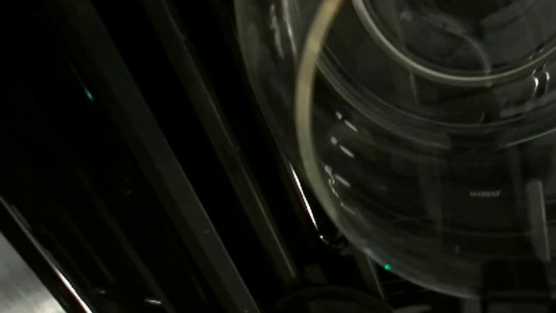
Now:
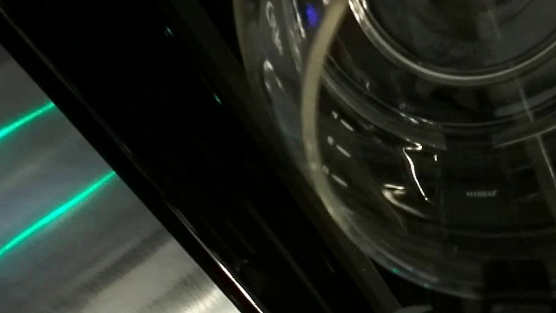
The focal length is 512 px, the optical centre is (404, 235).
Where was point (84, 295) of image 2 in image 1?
out of view
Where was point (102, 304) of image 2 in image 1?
out of view
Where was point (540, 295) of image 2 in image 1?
on the gripper
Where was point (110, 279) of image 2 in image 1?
out of view
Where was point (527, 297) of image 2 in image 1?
on the gripper
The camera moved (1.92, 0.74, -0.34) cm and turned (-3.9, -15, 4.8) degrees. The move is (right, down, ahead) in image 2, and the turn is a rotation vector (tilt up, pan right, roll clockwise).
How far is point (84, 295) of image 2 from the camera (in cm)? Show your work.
Same point in image 1: out of view, so can't triangulate
Depth by eye ≈ 27.9 cm
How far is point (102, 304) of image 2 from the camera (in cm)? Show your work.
Same point in image 1: out of view, so can't triangulate
Depth by eye ≈ 28.2 cm
